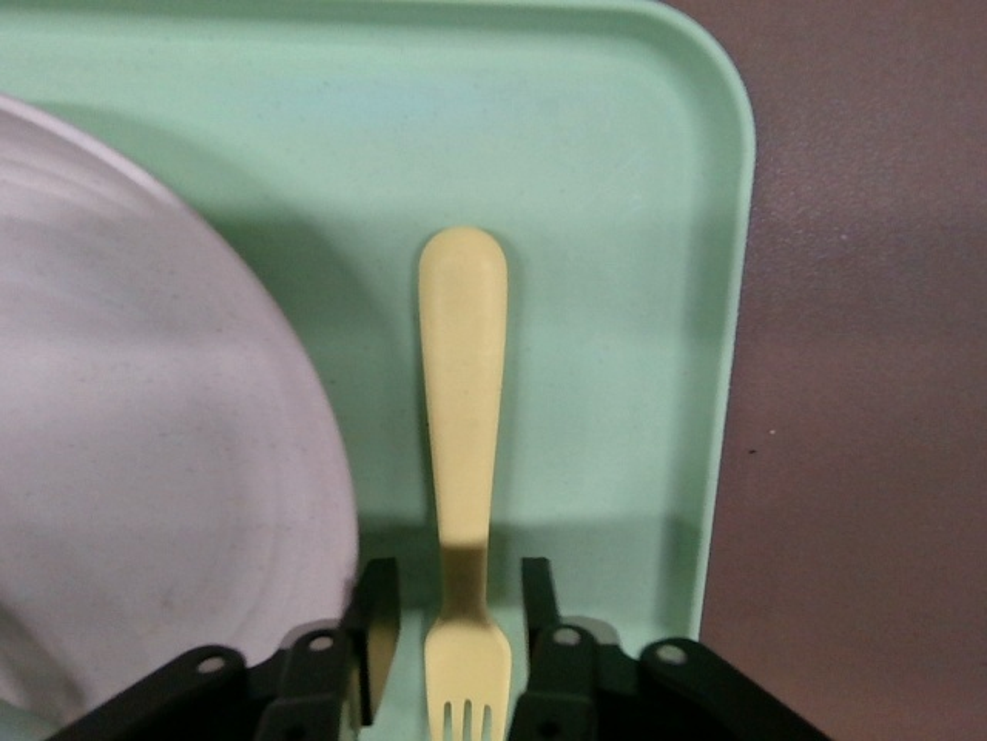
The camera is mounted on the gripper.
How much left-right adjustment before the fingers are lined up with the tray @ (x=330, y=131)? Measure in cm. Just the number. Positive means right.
-2.9
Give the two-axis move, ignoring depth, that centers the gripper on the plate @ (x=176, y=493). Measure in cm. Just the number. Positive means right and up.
-7.5, 2.8
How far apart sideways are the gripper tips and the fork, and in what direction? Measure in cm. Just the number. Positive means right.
0.3
